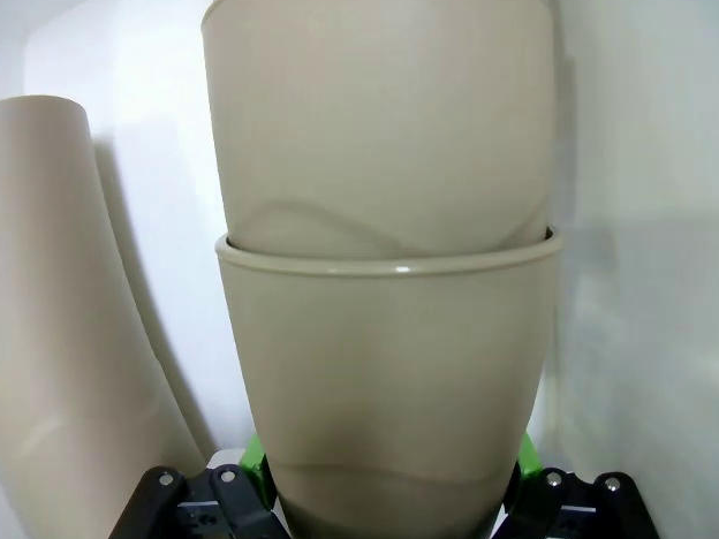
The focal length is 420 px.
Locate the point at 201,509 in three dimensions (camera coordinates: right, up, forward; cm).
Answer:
(-4.0, -6.0, 8.6)

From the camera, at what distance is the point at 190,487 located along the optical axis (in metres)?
0.090

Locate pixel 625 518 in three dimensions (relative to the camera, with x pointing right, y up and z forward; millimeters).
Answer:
(62, -58, 69)

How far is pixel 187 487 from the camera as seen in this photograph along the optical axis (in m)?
0.089

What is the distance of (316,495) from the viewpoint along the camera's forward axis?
0.087 metres

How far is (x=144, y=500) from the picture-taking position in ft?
0.258

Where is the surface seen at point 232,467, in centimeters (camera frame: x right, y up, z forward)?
(-3.4, -5.2, 9.7)

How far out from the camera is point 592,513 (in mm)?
80

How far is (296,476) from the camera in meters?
0.087

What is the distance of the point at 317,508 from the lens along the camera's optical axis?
0.291 ft

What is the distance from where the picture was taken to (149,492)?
8.2cm

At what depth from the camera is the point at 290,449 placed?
0.083 m
